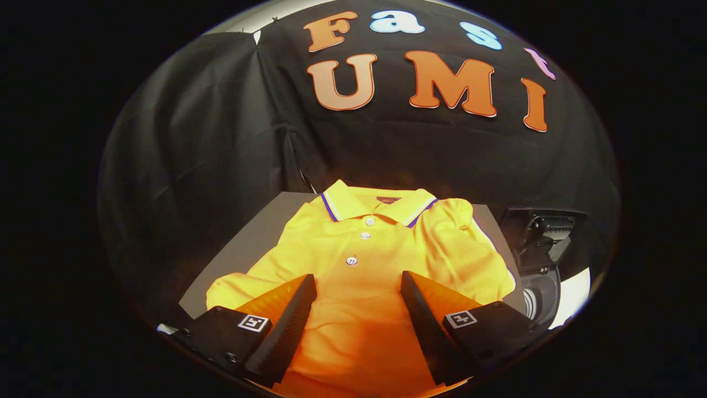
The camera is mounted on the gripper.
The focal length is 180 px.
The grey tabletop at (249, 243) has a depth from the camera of 9.0 inches.
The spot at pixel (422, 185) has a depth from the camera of 33.6 inches.
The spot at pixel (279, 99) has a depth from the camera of 28.3 inches.
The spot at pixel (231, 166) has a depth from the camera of 25.1 inches.
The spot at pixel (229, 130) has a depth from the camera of 22.3 inches.
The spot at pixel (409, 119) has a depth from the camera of 26.0 inches.
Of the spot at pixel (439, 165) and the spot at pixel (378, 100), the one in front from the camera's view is the spot at pixel (378, 100).
